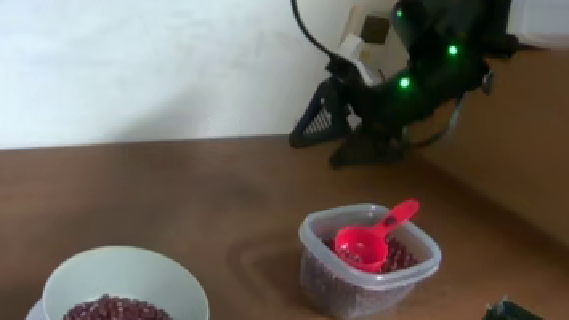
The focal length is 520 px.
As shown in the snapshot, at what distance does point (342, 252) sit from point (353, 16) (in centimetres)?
51.9

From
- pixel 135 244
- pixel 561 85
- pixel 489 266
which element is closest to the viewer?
pixel 135 244

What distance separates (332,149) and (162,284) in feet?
2.003

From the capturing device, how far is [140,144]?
0.769 m

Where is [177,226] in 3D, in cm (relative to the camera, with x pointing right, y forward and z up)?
(-13.0, 61.9, -7.9)

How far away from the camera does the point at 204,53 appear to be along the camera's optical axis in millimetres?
782

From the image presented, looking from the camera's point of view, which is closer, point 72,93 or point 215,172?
point 72,93

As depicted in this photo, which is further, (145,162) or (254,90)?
(254,90)

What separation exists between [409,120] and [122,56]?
0.389 m

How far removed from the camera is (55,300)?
1.228 feet

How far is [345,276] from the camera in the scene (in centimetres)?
52.2

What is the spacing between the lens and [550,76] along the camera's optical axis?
3.061 feet

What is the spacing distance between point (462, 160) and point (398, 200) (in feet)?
0.823

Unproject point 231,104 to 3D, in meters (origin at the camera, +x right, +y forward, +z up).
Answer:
(-0.090, 0.865, 0.093)

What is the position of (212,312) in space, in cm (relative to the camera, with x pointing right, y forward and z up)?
(-7.2, 51.5, -15.1)

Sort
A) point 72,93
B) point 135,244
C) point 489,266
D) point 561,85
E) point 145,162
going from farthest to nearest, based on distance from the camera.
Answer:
1. point 561,85
2. point 489,266
3. point 145,162
4. point 72,93
5. point 135,244

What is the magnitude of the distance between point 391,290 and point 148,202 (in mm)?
307

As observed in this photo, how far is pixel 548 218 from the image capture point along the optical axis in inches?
37.59

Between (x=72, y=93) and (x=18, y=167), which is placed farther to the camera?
(x=72, y=93)

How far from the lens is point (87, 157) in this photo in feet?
2.264

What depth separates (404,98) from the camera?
0.562 meters

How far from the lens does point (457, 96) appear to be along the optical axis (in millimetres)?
565

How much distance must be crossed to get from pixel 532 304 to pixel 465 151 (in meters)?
0.393
